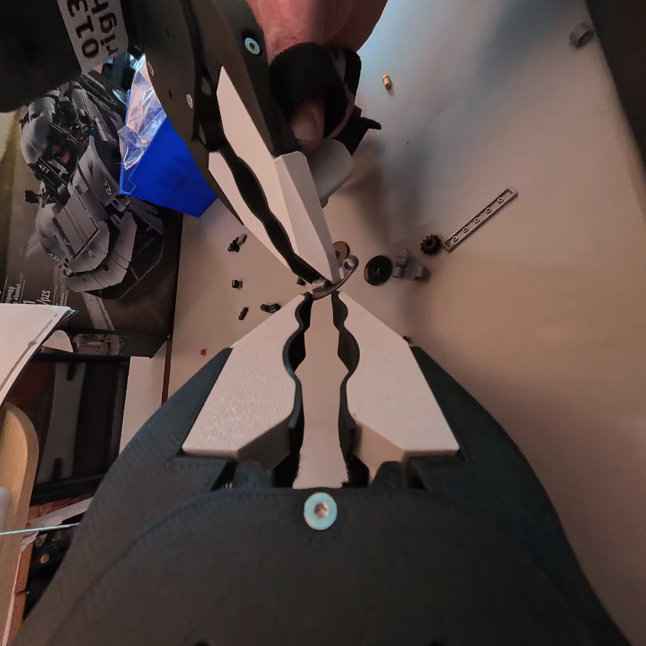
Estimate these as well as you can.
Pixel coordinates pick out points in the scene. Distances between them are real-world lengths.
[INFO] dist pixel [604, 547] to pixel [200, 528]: 17.8 centimeters
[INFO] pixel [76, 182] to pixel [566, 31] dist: 51.8 centimeters
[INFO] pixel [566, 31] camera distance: 16.2 centimeters
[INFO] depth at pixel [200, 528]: 4.7 centimeters
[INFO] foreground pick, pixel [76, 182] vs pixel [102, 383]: pixel [76, 182]
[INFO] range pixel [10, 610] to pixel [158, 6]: 185.2 centimeters
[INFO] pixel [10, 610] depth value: 100.8 centimeters
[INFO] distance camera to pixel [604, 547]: 12.2 centimeters
